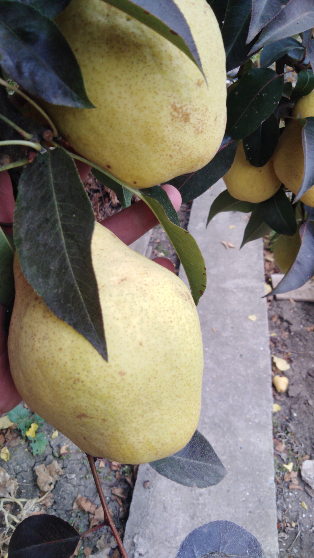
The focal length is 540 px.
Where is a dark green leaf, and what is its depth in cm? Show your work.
Location: (59, 243)
Opposite edges: (39, 155), (103, 356)
Size in the image = sqrt((103 - 39)^2 + (356 - 155)^2) = 211 px
Actual size ≈ 9.7 cm
Depth = focal length * actual size / size in the image = 540 * 9.7 / 211 = 24.8 cm
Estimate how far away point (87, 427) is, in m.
0.280
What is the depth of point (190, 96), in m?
0.263
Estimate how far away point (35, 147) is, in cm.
26.9
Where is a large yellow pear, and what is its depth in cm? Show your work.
Location: (132, 370)
Opposite edges: (95, 225), (146, 461)
Size in the image = sqrt((146 - 95)^2 + (461 - 225)^2) = 241 px
Actual size ≈ 12.6 cm
Depth = focal length * actual size / size in the image = 540 * 12.6 / 241 = 28.2 cm
